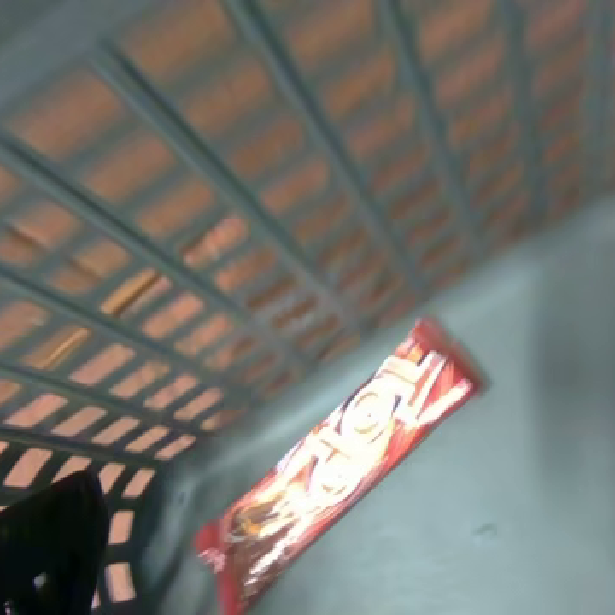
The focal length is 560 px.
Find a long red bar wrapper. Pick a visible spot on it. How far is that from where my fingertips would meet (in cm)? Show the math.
Where the fingertips would meet: pixel (358, 505), depth ≈ 9.5 cm
Long red bar wrapper: pixel (354, 446), depth ≈ 30.1 cm
Ahead = object depth - fingertip depth = 30.1 - 9.5 = 20.6 cm
Right of the fingertips ≈ -0.4 cm
Down from the fingertips ≈ 4.1 cm
Distance = √(ahead² + right² + down²) = √(20.6² + (-0.4)² + 4.1²) = 21.0 cm
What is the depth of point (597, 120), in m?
0.241
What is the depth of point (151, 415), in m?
0.276
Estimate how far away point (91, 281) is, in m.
0.190
